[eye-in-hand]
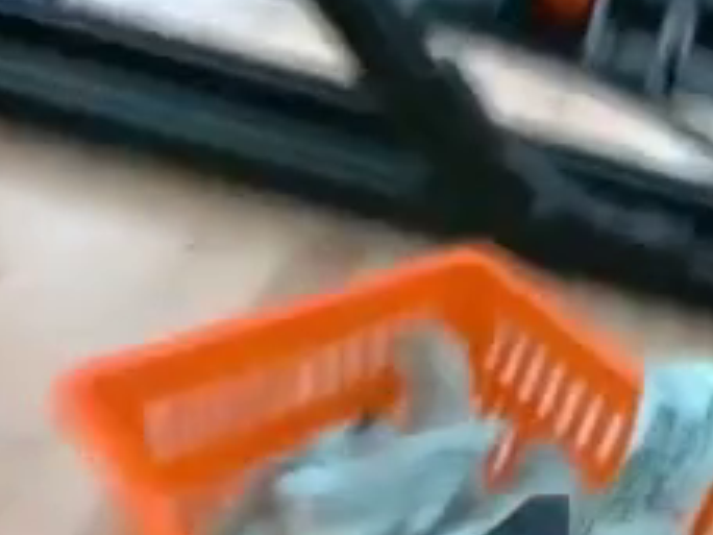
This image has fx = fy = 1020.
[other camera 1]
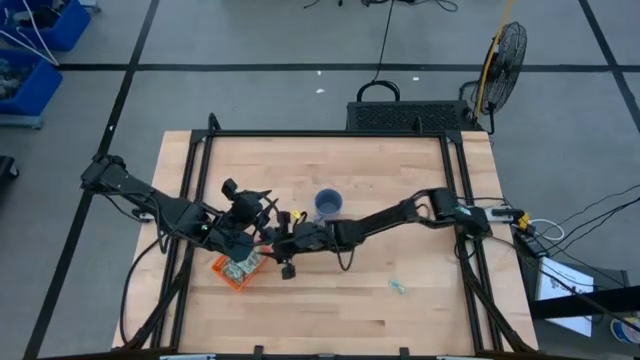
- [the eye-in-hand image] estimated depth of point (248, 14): 18.6 inches
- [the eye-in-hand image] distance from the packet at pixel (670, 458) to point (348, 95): 8.9 inches
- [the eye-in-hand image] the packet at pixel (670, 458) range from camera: 8.2 inches
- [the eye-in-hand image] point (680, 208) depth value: 14.2 inches
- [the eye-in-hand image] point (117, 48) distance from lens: 16.1 inches
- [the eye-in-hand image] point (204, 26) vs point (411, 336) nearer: point (411, 336)
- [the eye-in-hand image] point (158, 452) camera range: 8.4 inches
